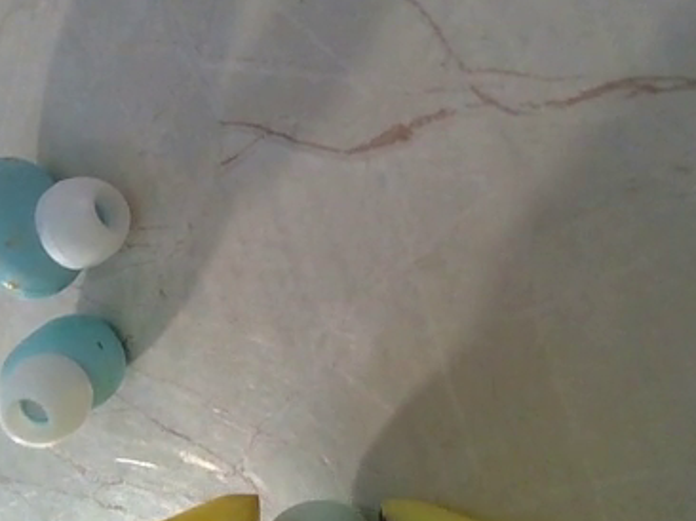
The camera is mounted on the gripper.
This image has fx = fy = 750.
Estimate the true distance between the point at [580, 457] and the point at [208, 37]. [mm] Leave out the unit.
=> 63
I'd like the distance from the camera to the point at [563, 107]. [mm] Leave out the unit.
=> 70
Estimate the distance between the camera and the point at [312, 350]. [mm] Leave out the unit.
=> 94
